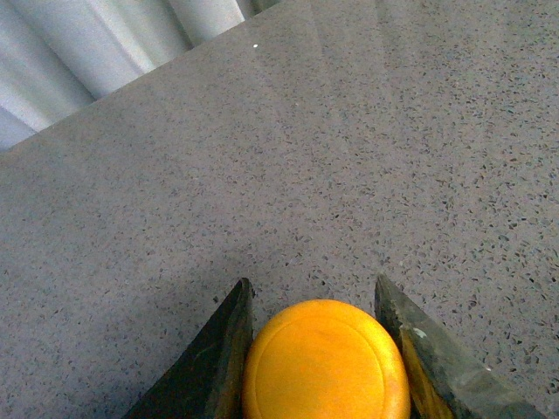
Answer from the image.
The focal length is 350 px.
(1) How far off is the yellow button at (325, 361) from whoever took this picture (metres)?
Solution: In camera coordinates, the yellow button at (325, 361) has a depth of 0.073 metres.
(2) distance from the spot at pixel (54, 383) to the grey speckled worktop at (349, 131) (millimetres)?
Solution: Taking depth into account, the spot at pixel (54, 383) and the grey speckled worktop at (349, 131) are 230 millimetres apart.
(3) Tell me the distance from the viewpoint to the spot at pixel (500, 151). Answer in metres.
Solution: In this image, the depth of the spot at pixel (500, 151) is roughly 0.194 metres.
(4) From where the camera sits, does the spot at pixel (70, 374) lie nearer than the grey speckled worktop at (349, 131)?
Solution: yep
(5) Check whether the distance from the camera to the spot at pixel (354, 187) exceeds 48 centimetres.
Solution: nope
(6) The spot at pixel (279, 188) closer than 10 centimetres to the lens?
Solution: nope
